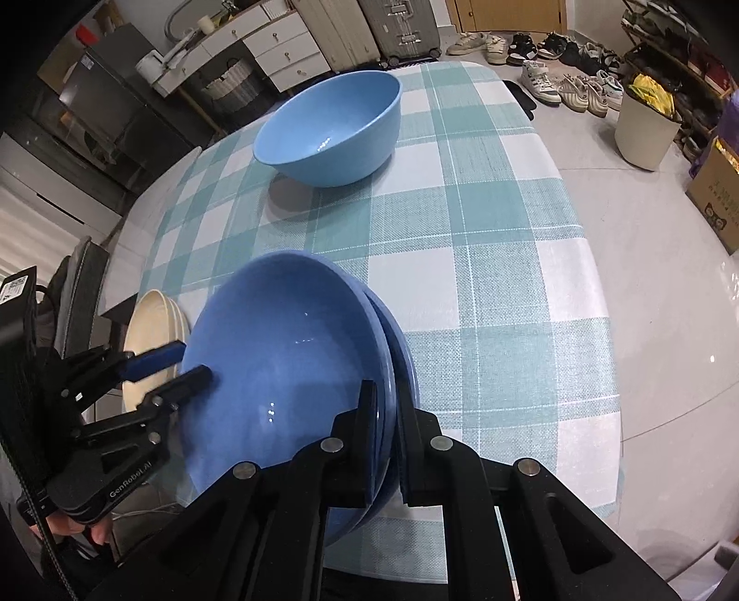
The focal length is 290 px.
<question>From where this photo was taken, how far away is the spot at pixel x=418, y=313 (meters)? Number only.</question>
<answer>0.229</answer>
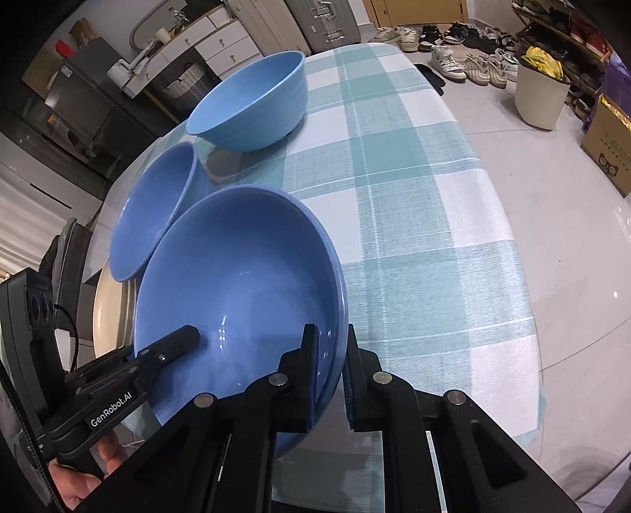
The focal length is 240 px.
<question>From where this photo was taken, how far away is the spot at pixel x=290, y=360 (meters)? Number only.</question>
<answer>0.091</answer>
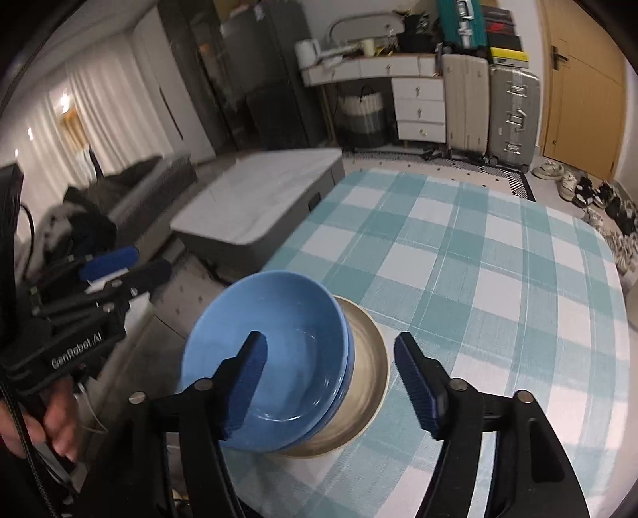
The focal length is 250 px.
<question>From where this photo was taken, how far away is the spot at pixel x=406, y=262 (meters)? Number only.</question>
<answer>0.369</answer>
